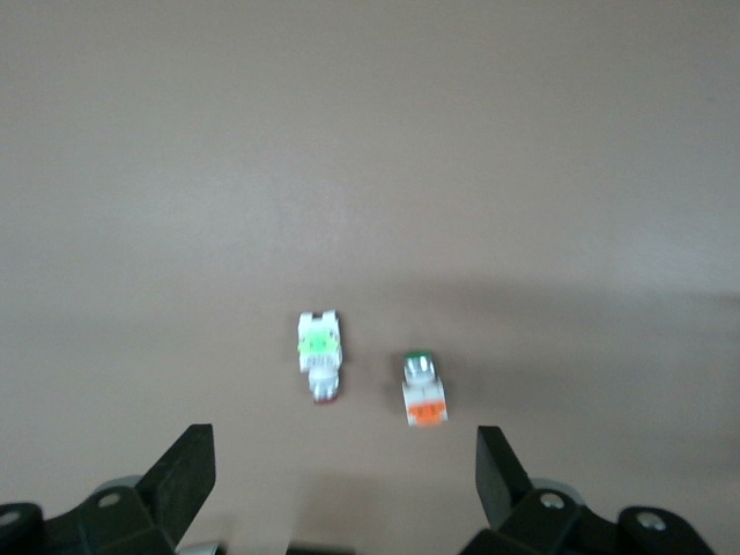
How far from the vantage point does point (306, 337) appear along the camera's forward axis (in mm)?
413

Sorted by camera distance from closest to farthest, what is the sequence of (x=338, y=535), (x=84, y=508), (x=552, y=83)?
(x=84, y=508) → (x=552, y=83) → (x=338, y=535)

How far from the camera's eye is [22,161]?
43.3 centimetres

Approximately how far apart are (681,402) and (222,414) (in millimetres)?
449

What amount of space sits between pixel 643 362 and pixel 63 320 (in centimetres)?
57.1

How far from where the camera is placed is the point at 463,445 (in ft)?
1.44

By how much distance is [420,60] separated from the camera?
421mm

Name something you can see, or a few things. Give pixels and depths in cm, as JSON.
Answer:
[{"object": "toy truck", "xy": [320, 353], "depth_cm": 41.3}]

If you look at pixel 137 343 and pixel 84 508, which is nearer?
pixel 84 508

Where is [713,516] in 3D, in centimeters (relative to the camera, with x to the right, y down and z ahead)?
(33.3, 22.9, 43.6)

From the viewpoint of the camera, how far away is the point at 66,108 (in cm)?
43.0

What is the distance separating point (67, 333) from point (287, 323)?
0.724 ft

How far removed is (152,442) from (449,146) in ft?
1.35

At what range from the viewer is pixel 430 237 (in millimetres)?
429

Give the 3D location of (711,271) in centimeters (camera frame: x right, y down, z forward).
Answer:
(32.3, -1.1, 42.4)

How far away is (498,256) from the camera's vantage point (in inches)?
16.86

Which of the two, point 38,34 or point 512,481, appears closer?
point 512,481

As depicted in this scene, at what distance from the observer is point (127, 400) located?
1.456 feet
